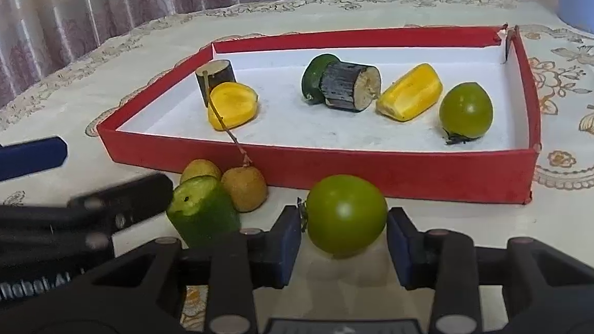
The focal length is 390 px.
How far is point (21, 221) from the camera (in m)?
0.087
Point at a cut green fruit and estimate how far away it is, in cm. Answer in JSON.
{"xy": [200, 212], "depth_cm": 17.6}
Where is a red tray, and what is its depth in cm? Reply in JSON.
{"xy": [459, 176], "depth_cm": 18.6}
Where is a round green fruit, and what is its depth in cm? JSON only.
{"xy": [344, 207], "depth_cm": 13.6}
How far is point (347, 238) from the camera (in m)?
0.135
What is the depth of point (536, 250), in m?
0.077
